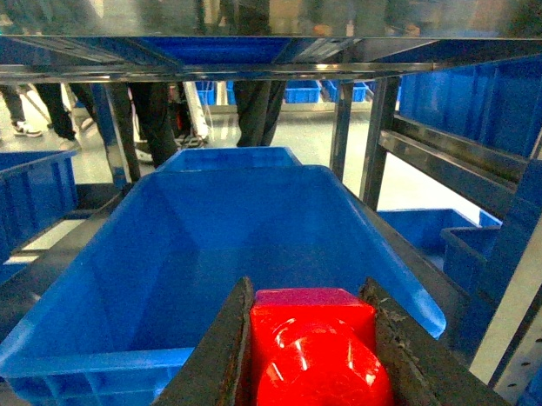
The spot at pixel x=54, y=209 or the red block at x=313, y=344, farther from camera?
the spot at pixel x=54, y=209
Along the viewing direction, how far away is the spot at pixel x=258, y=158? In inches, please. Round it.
44 in
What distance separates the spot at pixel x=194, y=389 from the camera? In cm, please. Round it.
6 cm
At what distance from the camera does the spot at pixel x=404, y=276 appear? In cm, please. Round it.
32 cm
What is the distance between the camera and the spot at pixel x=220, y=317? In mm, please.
76 mm
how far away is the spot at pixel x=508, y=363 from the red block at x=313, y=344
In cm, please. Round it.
49 cm
